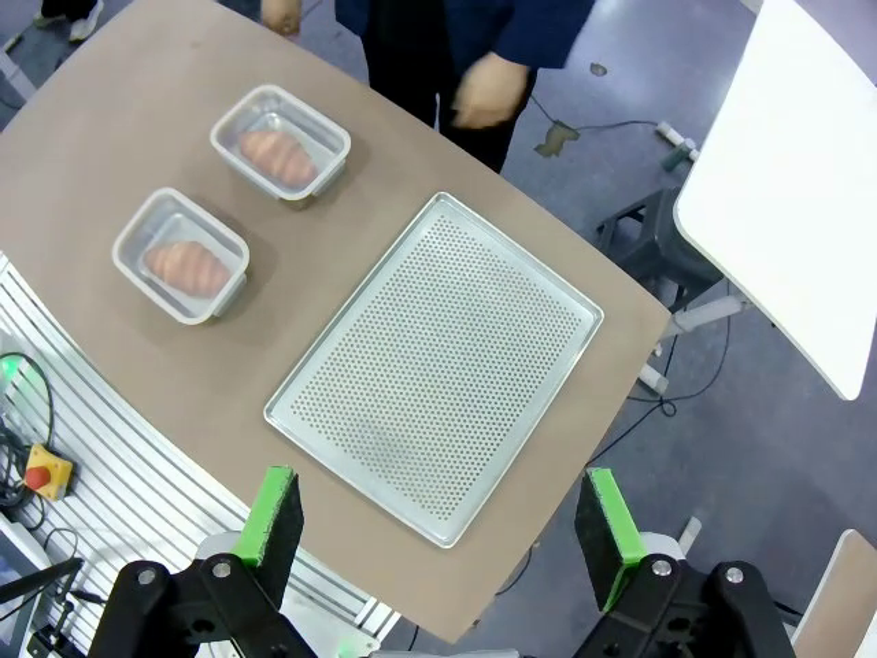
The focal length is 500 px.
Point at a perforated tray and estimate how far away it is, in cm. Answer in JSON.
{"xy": [418, 396], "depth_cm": 65.9}
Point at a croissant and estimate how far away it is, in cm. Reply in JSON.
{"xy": [187, 266], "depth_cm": 60.1}
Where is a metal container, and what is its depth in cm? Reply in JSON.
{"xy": [169, 218], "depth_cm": 63.9}
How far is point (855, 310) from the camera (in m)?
0.815
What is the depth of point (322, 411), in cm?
63.8
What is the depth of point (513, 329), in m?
0.693
